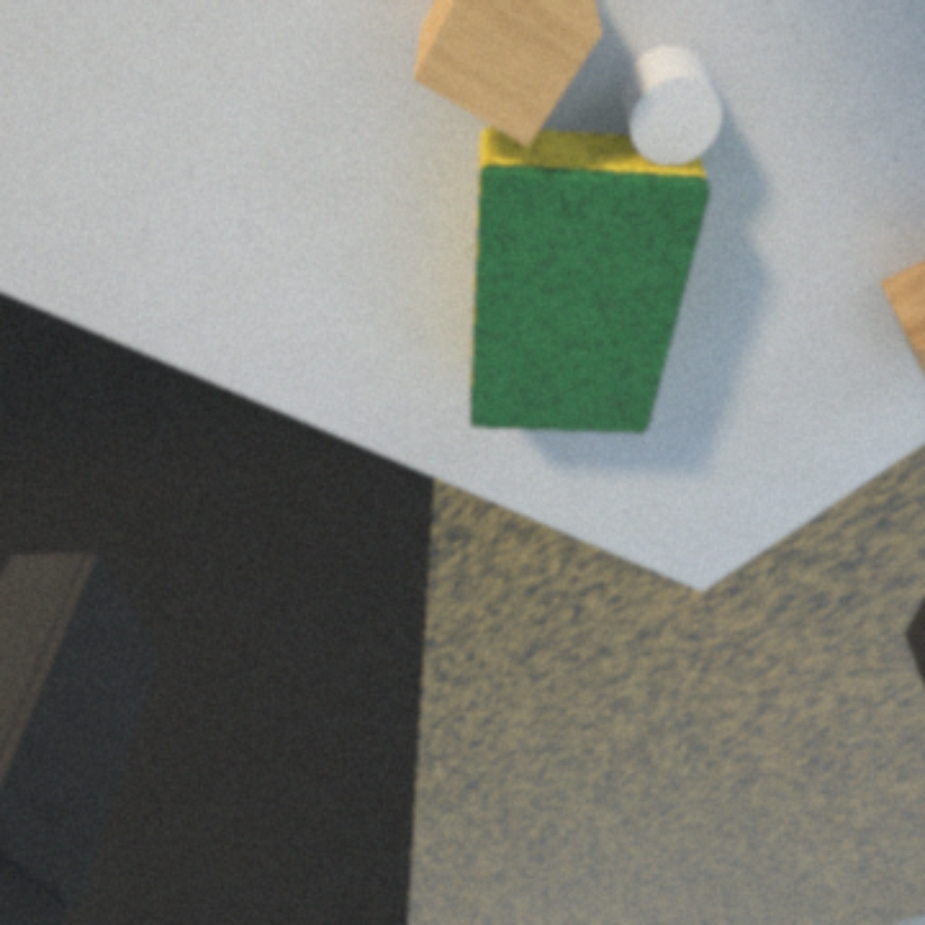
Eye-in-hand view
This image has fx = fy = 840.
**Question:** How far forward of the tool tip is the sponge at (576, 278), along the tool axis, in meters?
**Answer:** Roughly 0.165 m.

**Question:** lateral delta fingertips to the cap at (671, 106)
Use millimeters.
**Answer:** Right 44 mm.

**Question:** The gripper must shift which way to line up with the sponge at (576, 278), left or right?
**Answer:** Right.

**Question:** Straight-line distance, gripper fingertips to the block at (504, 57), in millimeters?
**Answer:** Roughly 159 mm.

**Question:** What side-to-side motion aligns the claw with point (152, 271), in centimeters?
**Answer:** Left 12.8 cm.

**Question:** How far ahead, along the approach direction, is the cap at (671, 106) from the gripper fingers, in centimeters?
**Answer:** Roughly 17.2 cm.

